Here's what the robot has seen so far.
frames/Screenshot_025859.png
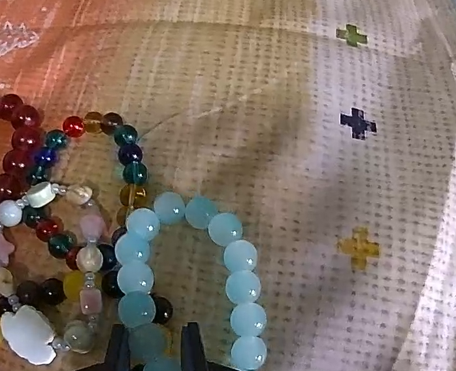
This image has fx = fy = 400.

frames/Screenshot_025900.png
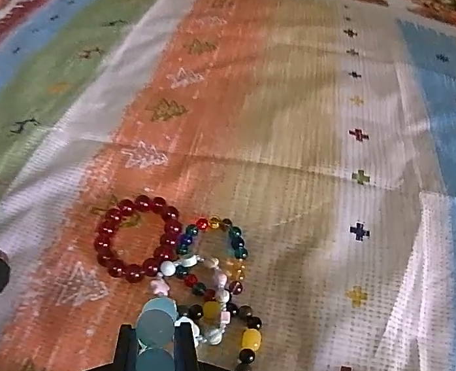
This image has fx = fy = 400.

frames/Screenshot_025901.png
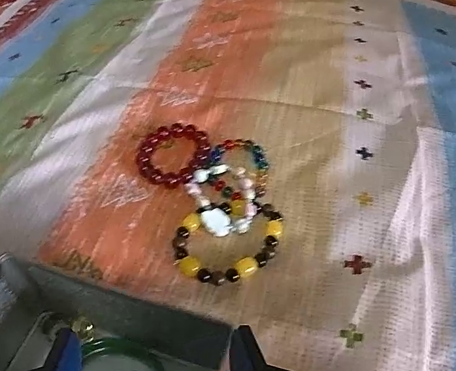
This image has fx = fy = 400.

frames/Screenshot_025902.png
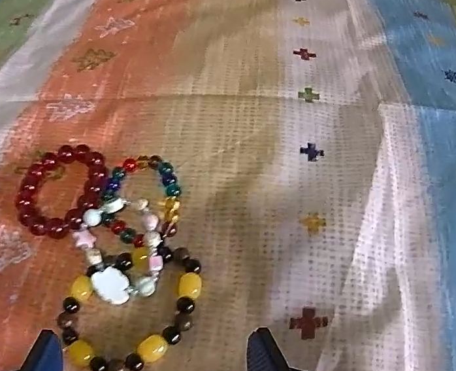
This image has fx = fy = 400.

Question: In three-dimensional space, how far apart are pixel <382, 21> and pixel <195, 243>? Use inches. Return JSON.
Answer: {"estimate_in": 12.4}

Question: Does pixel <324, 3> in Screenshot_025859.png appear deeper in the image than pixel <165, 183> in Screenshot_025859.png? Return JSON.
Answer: {"estimate": true}

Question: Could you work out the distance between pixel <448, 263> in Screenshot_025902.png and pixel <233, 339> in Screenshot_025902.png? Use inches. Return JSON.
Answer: {"estimate_in": 5.5}

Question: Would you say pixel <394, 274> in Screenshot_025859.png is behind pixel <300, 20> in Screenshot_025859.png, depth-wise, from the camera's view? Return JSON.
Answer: {"estimate": false}

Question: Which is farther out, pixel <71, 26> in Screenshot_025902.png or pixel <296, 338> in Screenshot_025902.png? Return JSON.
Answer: {"estimate": "pixel <71, 26> in Screenshot_025902.png"}

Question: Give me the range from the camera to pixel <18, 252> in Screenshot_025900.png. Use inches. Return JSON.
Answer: {"estimate_in": 11.0}

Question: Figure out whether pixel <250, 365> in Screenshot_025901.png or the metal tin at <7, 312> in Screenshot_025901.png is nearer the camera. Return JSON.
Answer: {"estimate": "pixel <250, 365> in Screenshot_025901.png"}

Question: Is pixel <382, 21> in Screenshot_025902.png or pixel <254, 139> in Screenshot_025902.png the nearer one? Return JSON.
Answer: {"estimate": "pixel <254, 139> in Screenshot_025902.png"}

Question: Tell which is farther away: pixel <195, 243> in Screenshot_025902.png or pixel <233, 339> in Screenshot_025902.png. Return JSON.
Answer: {"estimate": "pixel <195, 243> in Screenshot_025902.png"}

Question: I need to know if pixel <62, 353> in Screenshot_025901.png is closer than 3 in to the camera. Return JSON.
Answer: {"estimate": false}

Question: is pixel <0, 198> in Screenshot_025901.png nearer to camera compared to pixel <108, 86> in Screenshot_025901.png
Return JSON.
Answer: {"estimate": true}

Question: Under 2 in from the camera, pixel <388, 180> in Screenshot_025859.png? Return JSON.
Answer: {"estimate": false}

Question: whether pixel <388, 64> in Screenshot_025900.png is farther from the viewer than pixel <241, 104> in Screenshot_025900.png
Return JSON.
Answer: {"estimate": true}

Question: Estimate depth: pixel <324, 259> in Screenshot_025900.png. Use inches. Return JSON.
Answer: {"estimate_in": 11.1}

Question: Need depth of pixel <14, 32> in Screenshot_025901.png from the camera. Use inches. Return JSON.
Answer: {"estimate_in": 22.4}

